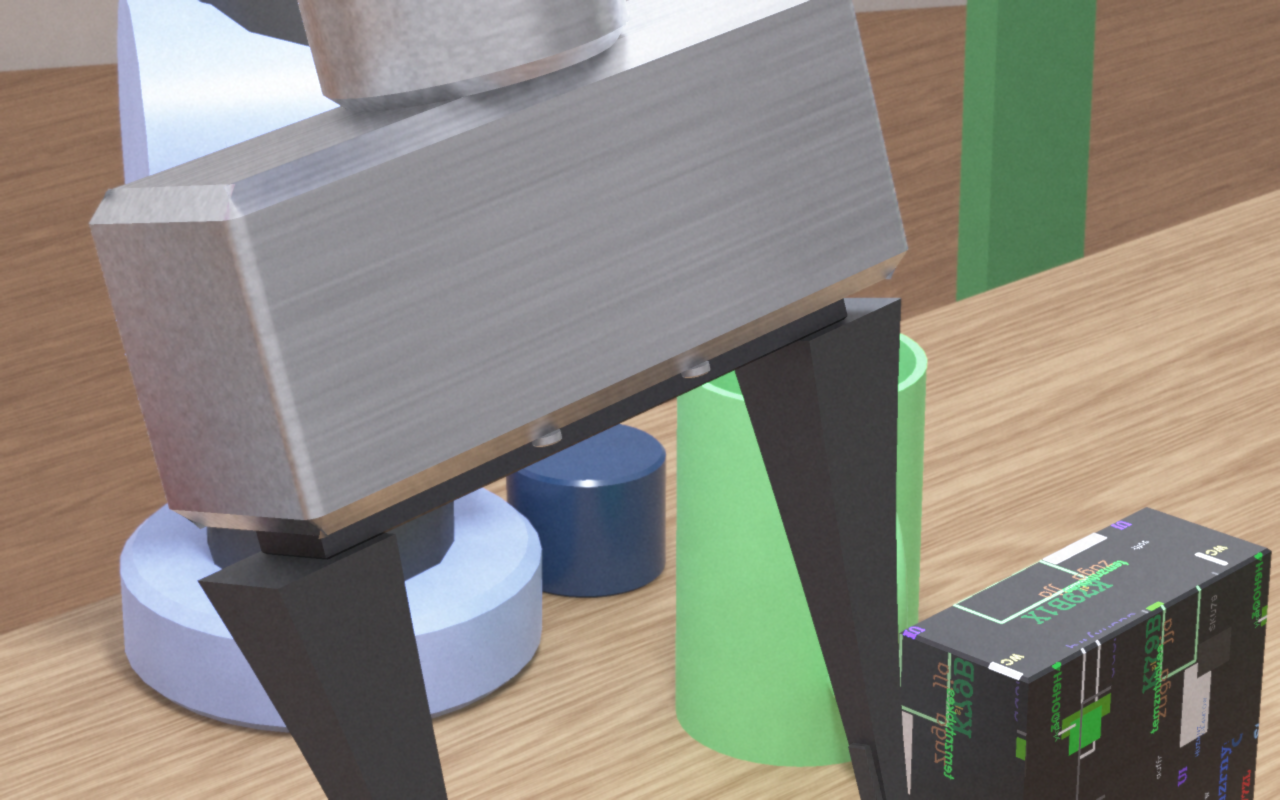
[request] Estimate the distance from the camera to the spot at (332, 479).
A) 69 mm
B) 137 mm
C) 275 mm
D) 551 mm
[reply] D) 551 mm
[request] Estimate the distance from the camera to the cylinder seen at (597, 513).
A) 1159 mm
B) 2387 mm
C) 4917 mm
[reply] A) 1159 mm
[request] Estimate the distance from the camera to the spot at (739, 189).
A) 308 mm
B) 1188 mm
C) 605 mm
[reply] C) 605 mm
[request] Estimate the distance from the camera to the spot at (1157, 739).
A) 803 mm
B) 1400 mm
C) 2441 mm
[reply] A) 803 mm
[request] Estimate the distance from the camera to the spot at (598, 667).
A) 1126 mm
B) 2256 mm
C) 4518 mm
D) 562 mm
[reply] A) 1126 mm
[request] Estimate the distance from the camera to the spot at (685, 507).
A) 659 mm
B) 1060 mm
[reply] B) 1060 mm
[request] What's the camera depth reading for the spot at (124, 586)?
A) 727 mm
B) 1112 mm
C) 476 mm
D) 311 mm
[reply] B) 1112 mm
[request] what's the real distance the spot at (685, 507) to the cylinder seen at (597, 513)
A) 156 mm
B) 103 mm
C) 68 mm
[reply] B) 103 mm
